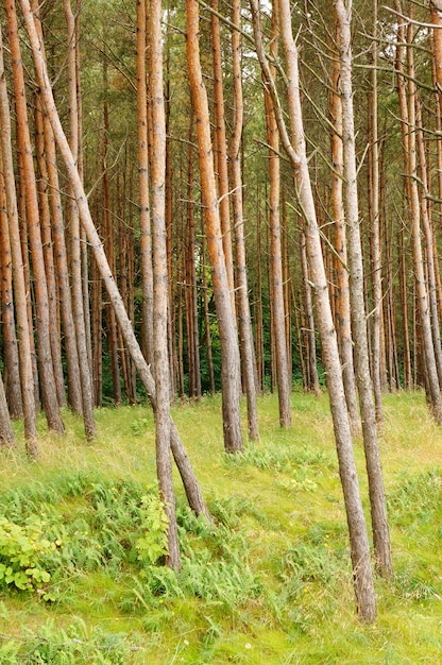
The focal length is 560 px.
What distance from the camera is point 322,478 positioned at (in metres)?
8.05

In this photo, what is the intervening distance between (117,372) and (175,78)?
9174 mm

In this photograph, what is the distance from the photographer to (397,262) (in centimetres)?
2422

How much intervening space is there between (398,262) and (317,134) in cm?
987

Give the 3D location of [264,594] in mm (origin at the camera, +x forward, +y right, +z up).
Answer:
(5188, 402, -2447)

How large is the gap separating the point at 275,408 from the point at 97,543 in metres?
9.77

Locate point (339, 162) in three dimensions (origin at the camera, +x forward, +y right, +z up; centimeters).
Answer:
(1021, 218, 314)

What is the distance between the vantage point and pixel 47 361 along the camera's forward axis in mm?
9781

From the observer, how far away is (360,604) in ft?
16.5

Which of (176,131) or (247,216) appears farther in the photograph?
(247,216)

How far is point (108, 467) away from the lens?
22.5 feet

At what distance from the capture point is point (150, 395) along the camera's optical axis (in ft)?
18.5

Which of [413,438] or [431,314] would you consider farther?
[431,314]

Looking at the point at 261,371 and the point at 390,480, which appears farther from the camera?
the point at 261,371

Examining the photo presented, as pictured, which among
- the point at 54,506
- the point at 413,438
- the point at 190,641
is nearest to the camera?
the point at 190,641

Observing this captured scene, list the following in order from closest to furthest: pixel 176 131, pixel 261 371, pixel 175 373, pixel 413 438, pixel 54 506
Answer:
1. pixel 54 506
2. pixel 413 438
3. pixel 176 131
4. pixel 175 373
5. pixel 261 371

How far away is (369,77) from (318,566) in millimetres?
10362

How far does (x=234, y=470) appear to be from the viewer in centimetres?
805

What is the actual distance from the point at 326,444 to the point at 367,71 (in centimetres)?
817

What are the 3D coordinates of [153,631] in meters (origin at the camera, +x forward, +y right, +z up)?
(4.56, -0.55, -2.46)

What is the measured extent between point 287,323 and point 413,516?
16.0 metres

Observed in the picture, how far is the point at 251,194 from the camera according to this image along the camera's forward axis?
24.4 metres

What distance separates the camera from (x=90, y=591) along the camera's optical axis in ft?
16.1
